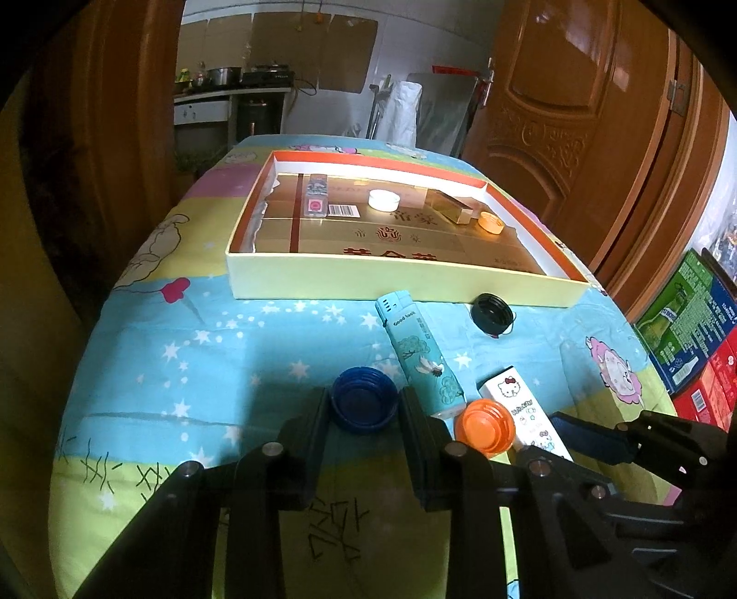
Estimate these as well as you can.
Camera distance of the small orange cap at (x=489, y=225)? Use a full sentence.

The distance from the camera to the small orange cap at (x=489, y=225) is 0.276 m.

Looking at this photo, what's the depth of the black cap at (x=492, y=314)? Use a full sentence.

The black cap at (x=492, y=314) has a depth from the camera of 0.178 m.

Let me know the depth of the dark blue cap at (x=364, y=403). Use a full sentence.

The dark blue cap at (x=364, y=403) is at a depth of 0.126 m.

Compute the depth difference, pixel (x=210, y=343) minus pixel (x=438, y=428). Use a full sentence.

Pixel (x=210, y=343) sits deeper in the scene than pixel (x=438, y=428), by 0.043 m.

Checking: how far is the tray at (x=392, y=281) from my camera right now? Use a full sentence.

The depth of the tray at (x=392, y=281) is 0.168 m.

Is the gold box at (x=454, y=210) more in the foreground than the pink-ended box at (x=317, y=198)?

no

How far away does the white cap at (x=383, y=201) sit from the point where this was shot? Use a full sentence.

Along the camera's viewing axis, the white cap at (x=383, y=201) is 0.250 m out.

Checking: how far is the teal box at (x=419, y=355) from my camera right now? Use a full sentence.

The distance from the camera to the teal box at (x=419, y=355) is 0.144 m.

